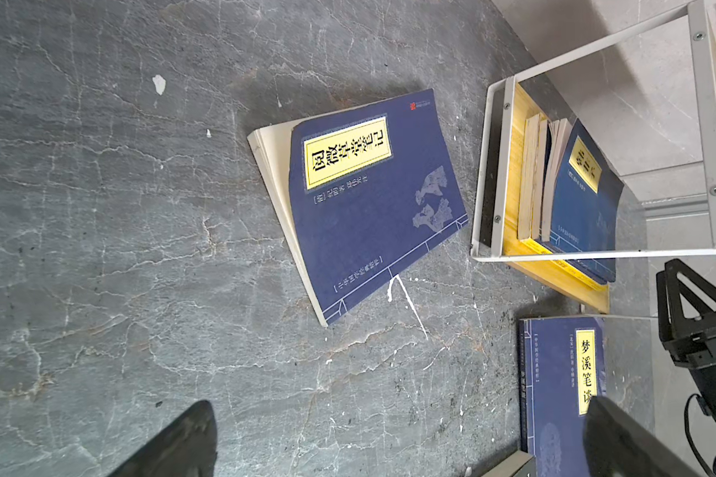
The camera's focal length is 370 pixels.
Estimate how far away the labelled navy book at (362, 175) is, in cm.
27.7
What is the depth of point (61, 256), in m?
0.173
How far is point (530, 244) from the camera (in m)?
0.388
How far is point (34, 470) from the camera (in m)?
0.159
